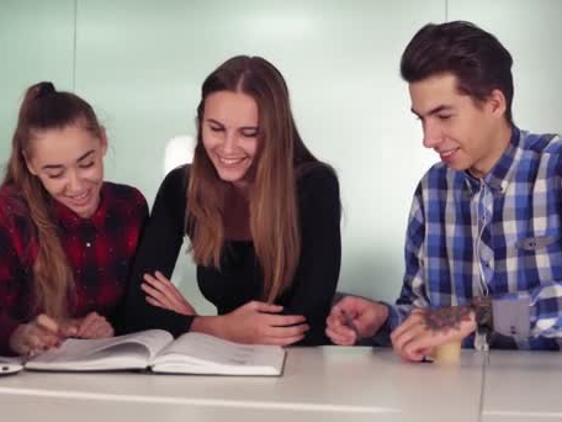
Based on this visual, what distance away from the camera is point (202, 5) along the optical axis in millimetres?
3698

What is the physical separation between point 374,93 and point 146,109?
883 millimetres

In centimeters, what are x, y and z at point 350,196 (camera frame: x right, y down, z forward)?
(25, -5, 353)

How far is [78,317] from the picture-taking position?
6.57 ft

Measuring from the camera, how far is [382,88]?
139 inches

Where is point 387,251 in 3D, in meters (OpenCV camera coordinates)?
(0.39, 0.15, 3.53)

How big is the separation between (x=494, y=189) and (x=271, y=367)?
737 mm

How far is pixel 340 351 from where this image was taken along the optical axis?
5.54 feet

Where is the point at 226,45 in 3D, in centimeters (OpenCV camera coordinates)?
(-21, -63, 367)

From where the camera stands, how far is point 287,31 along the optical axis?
11.9 ft

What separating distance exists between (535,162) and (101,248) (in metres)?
0.91

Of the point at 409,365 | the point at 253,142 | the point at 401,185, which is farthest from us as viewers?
the point at 401,185

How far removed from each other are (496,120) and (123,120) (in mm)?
2131

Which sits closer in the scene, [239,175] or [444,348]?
[444,348]

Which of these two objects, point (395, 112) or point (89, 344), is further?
point (395, 112)

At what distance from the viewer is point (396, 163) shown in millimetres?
3506

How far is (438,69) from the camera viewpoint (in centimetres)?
184

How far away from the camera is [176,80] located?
12.1 ft

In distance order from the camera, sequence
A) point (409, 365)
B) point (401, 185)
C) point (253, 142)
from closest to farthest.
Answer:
1. point (409, 365)
2. point (253, 142)
3. point (401, 185)

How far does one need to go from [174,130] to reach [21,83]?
0.67 meters

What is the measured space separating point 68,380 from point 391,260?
2.29 meters

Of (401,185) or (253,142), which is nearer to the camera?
(253,142)

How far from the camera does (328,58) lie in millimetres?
3582
